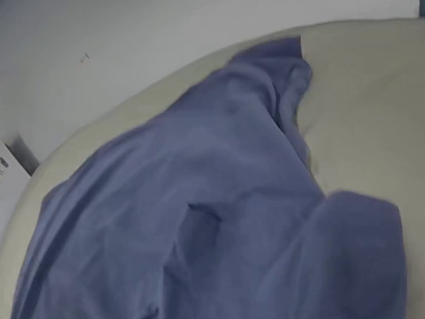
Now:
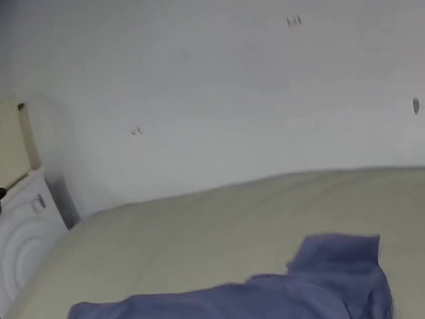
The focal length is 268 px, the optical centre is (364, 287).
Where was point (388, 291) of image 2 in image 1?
[309, 68]
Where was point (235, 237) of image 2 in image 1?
[182, 88]
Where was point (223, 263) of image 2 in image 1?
[171, 103]
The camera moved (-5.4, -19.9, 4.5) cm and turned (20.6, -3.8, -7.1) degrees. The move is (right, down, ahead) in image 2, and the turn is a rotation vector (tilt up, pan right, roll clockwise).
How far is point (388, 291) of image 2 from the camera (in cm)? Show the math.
In image 1: (309, 68)
Lens distortion: too large to triangulate
Estimated depth ≈ 34.5 cm
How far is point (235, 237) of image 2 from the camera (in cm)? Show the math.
In image 1: (182, 88)
Lens distortion: too large to triangulate
Estimated depth ≈ 47.9 cm
